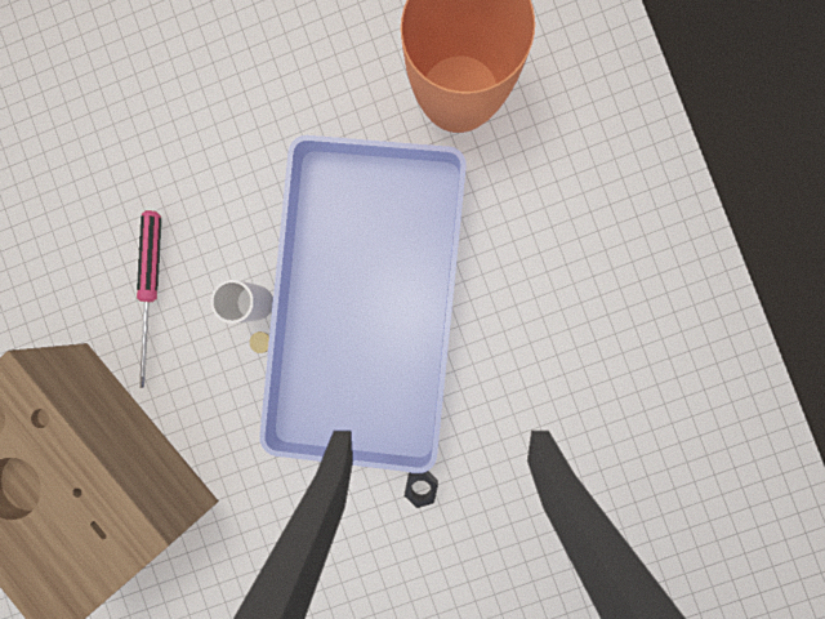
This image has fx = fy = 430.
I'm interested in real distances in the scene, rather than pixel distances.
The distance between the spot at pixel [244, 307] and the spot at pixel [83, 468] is 15.8 centimeters.
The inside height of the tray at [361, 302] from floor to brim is 2.4 centimeters.
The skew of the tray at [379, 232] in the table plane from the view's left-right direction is 84 deg.
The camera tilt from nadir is 3 deg.
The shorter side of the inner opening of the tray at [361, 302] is 13.3 centimeters.
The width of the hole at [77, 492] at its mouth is 0.7 centimeters.
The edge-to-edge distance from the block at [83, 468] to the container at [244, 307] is 12.1 centimeters.
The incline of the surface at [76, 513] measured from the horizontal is 0 deg.
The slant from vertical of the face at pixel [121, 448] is 0 deg.
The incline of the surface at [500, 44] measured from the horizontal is 81 deg.
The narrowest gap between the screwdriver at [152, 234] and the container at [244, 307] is 6.9 centimeters.
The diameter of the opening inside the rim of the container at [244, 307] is 2.9 centimeters.
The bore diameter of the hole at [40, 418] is 1.4 centimeters.
